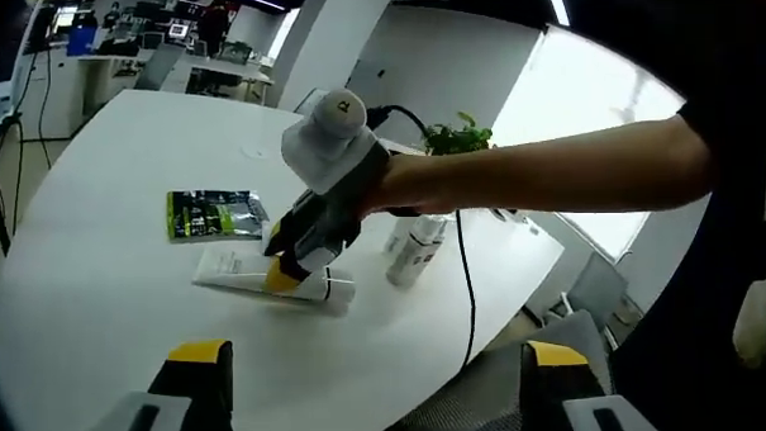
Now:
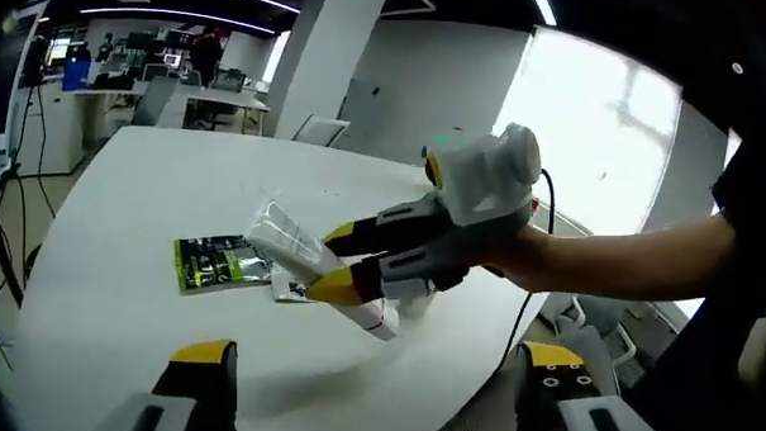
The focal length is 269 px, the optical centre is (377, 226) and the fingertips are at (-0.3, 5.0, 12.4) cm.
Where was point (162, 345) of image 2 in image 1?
[150, 291]
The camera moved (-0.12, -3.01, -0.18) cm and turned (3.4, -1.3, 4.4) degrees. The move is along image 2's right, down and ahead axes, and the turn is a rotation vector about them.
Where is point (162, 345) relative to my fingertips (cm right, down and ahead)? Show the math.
In image 1: (150, 291)
Lens distortion: too large to triangulate
Depth by eye ≈ 19.5 cm
Right of the camera ≈ -22.8 cm
Down from the camera ≈ 12.6 cm
From the fingertips = (right, down, depth) − fingertips = (-22.8, 12.6, 19.5) − (-0.3, 5.0, 12.4) = (-22.5, 7.6, 7.1) cm
Between the fingers? no
